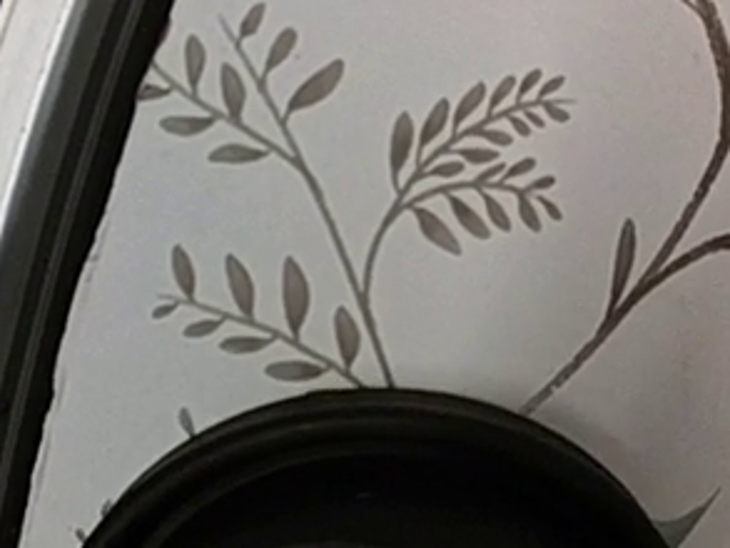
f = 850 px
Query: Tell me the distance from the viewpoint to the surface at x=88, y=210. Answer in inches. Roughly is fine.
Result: 4 inches
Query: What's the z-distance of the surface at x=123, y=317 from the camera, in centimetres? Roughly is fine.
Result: 10 centimetres
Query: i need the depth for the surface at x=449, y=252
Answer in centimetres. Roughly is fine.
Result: 10 centimetres
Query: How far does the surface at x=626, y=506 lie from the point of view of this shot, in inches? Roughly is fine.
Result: 4 inches
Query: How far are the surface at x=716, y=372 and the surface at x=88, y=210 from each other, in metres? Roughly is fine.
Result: 0.08 metres
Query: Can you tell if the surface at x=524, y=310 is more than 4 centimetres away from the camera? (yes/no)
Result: Yes
